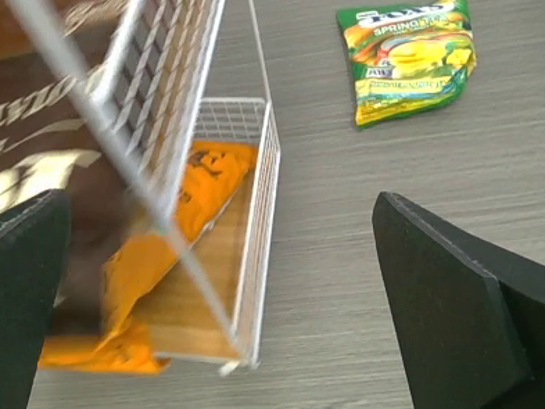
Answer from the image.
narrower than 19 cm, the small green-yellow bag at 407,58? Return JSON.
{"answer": true}

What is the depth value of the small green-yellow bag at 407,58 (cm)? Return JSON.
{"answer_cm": 51.9}

